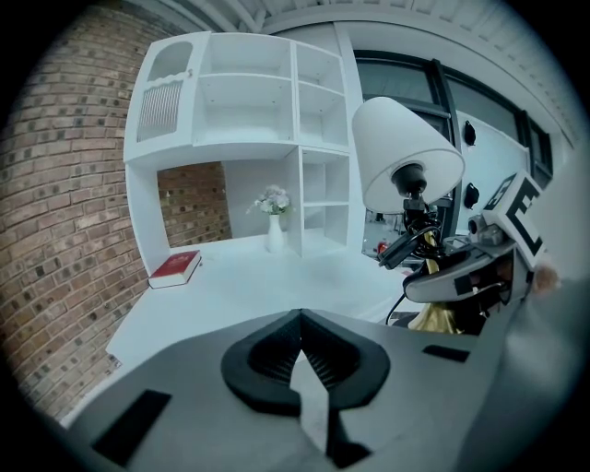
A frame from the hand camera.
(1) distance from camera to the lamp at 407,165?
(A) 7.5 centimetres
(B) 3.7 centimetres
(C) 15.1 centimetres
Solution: C
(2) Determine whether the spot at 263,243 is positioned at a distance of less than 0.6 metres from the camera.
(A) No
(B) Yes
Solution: A
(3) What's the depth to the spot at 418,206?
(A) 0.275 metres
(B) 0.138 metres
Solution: B
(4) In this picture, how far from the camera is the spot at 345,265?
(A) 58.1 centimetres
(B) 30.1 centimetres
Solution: A
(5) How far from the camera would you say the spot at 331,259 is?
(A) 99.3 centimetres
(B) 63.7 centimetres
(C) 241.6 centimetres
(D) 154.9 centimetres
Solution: B
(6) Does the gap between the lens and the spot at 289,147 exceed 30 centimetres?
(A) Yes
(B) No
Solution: A
